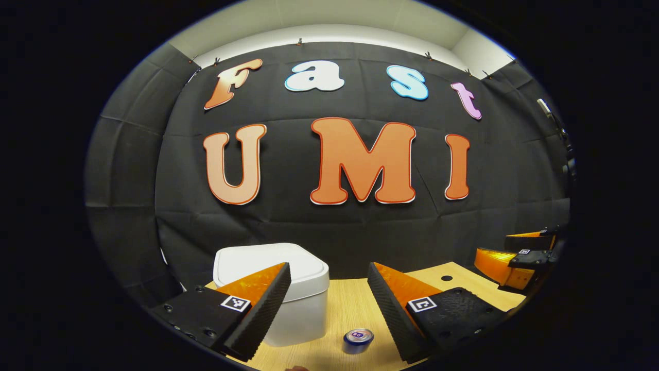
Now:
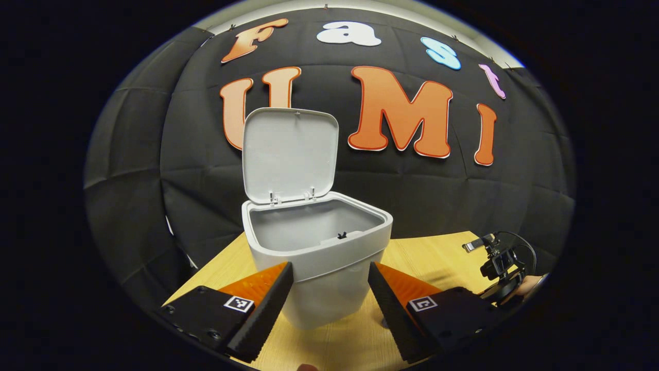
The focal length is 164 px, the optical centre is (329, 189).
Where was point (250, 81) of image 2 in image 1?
[226, 136]
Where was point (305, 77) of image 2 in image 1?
[271, 133]
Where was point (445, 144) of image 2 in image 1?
[409, 188]
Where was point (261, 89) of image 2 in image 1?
[235, 145]
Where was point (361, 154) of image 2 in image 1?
[324, 208]
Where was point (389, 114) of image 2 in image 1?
[347, 167]
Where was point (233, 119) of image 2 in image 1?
[215, 173]
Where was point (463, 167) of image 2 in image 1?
[432, 206]
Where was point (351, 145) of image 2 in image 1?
[314, 201]
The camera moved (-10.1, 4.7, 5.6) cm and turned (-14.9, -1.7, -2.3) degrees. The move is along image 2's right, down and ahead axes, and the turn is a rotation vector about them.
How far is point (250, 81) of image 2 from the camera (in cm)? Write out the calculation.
Same point in image 1: (226, 136)
Lens distortion: too large to triangulate
Depth by eye ≈ 41.3 cm
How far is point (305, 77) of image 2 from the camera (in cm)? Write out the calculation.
Same point in image 1: (271, 133)
Lens distortion: too large to triangulate
Depth by eye ≈ 40.3 cm
